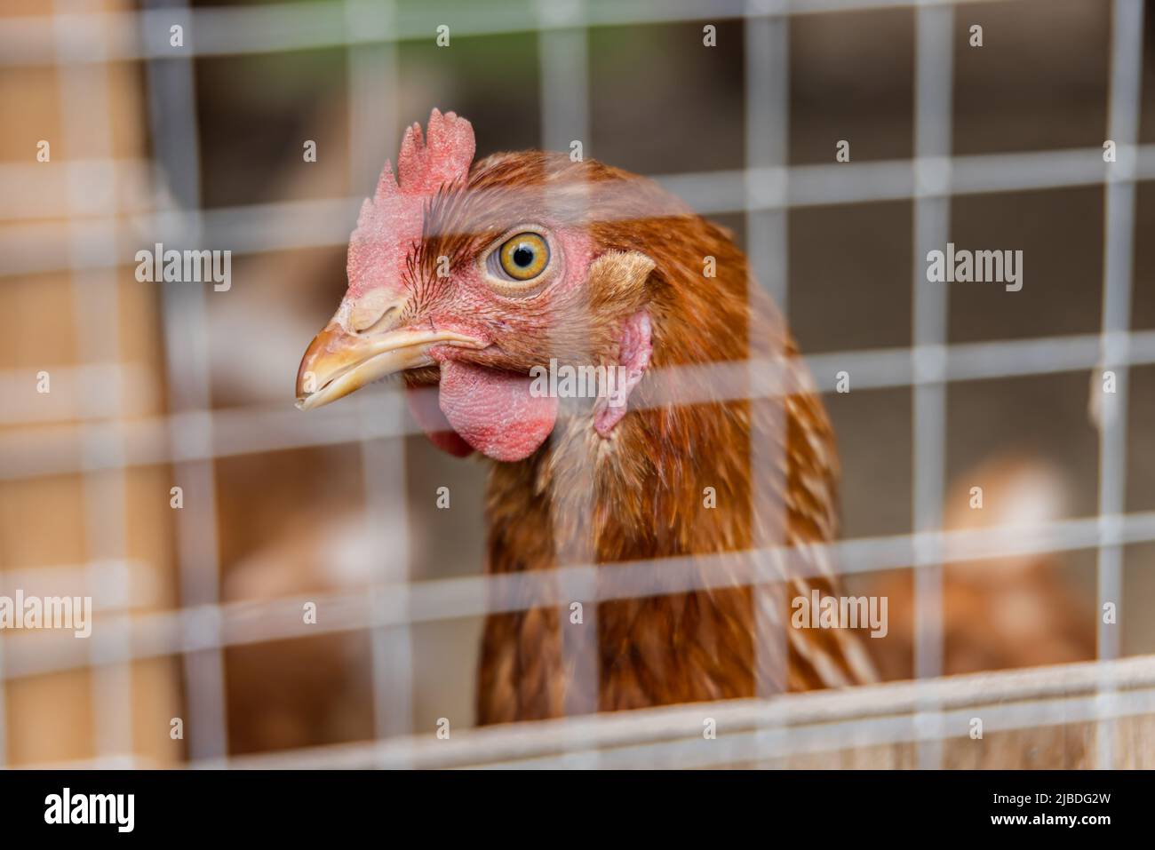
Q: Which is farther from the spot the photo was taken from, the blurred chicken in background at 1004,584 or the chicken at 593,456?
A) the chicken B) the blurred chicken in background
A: B
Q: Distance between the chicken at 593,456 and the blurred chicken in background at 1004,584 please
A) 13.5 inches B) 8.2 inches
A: B
